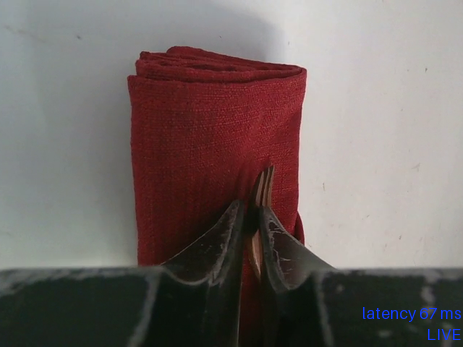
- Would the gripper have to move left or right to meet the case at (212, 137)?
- Left
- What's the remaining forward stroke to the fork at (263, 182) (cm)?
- 0.9 cm
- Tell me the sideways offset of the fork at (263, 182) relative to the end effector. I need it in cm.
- 0.7 cm right
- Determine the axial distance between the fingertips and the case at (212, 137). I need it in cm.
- 0.5 cm
